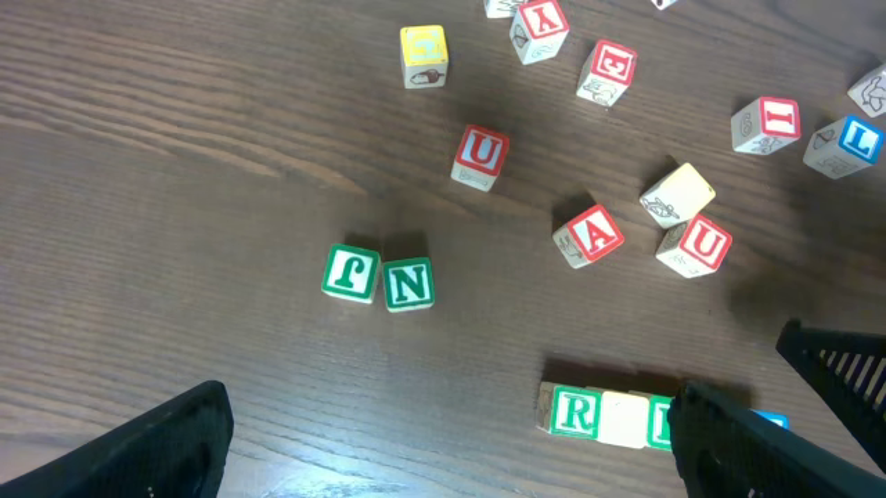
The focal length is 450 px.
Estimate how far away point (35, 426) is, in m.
0.268
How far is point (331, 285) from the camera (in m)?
0.270
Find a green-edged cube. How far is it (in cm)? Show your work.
Location: (568, 417)
Opposite edges: (537, 407), (599, 415)
Size in pixels = sqrt((599 - 537)^2 + (415 - 407)^2) = 63 px
True size: about 4.0 cm
Depth = focal length * true size / size in pixels = 450 * 4.0 / 63 = 28.6 cm
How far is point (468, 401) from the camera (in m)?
0.293
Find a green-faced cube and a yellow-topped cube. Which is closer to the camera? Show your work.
Green-faced cube: pixel (352, 264), depth: about 27.3 cm
Yellow-topped cube: pixel (422, 49), depth: about 30.6 cm
Compare the depths: 27.3 < 30.6
Closer to the camera: green-faced cube
